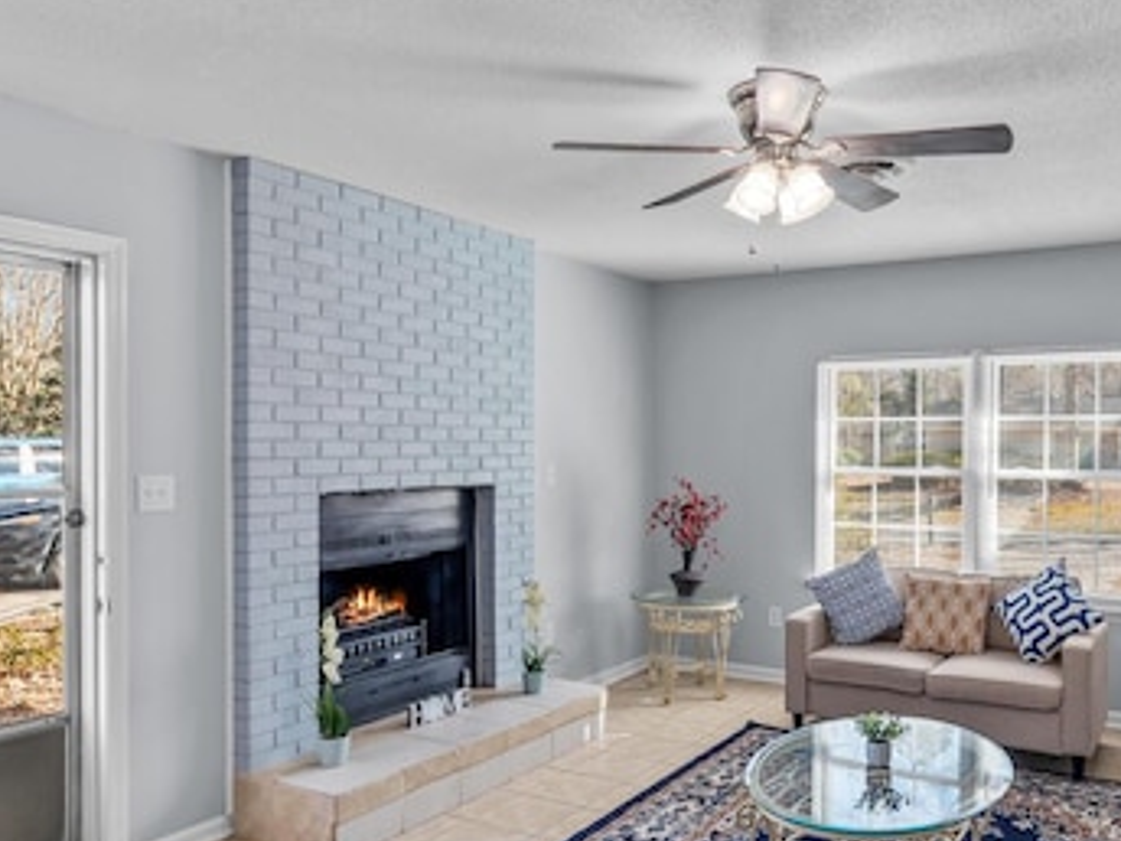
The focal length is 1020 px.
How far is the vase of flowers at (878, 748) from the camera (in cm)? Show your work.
Opposite edges: (876, 713), (888, 783)
True size ≈ 23.3 cm
Apparent size = √((888 − 876)² + (783 − 713)²) = 71 px
Distance from the camera = focal length × true size ÷ apparent size = 1020 × 23.3 ÷ 71 = 334.7 cm
